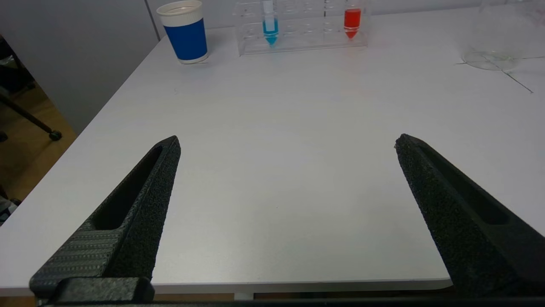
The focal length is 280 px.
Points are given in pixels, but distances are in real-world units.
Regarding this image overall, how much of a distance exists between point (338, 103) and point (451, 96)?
14.6 centimetres

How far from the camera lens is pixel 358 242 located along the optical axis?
0.222 m

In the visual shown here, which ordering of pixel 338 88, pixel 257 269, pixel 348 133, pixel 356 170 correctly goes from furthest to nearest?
1. pixel 338 88
2. pixel 348 133
3. pixel 356 170
4. pixel 257 269

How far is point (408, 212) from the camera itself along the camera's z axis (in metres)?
0.237

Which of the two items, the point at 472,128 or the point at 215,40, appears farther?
the point at 215,40

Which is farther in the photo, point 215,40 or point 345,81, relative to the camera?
point 215,40

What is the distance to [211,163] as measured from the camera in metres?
0.307

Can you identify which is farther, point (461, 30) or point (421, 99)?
point (461, 30)

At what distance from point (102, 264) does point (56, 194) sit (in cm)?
30.2

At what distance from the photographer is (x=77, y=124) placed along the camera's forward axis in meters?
0.988

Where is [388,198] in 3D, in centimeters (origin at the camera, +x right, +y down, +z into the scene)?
(10.8, 4.2, 25.0)

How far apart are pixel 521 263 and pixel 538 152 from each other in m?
0.299

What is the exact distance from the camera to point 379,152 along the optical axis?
0.962 ft

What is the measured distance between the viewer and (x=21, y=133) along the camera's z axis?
1.904 m

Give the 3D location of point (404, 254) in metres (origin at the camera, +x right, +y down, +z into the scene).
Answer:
(0.104, 0.080, 0.211)

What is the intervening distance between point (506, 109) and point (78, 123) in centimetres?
118.0

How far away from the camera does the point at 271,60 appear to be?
1.586 ft

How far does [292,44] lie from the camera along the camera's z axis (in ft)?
1.679

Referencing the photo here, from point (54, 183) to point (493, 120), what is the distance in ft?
1.664

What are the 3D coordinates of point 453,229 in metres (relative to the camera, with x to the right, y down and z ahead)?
(0.054, 0.023, 0.080)

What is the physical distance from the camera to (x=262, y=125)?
0.350 metres

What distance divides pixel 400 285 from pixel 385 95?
9.97 inches

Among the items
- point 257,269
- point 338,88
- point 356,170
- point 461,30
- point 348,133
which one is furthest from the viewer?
point 461,30
